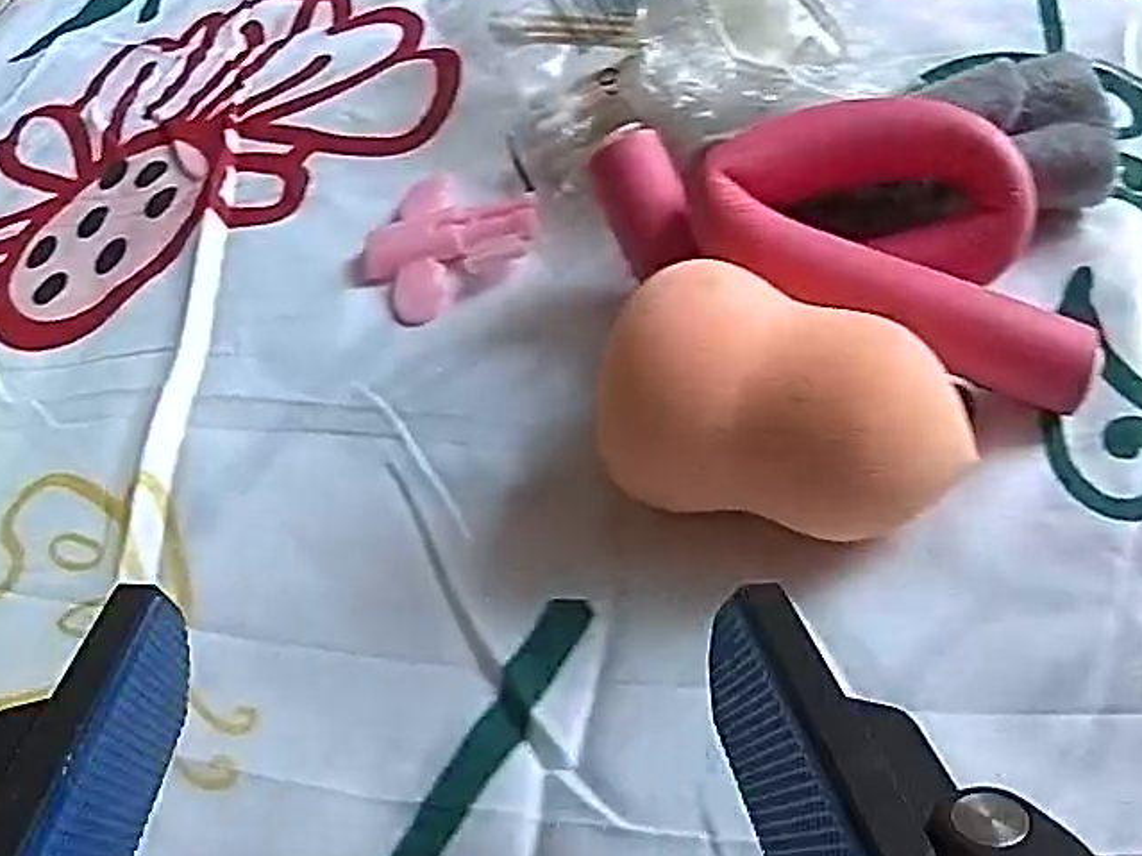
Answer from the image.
Query: Is the left half of the image free of the pink foam curler?
(1) yes
(2) no
Result: (1)
Query: If you cut the picture in two and binned the half without the pink foam curler, which half, right or left, did you bin?
(1) left
(2) right
Result: (1)
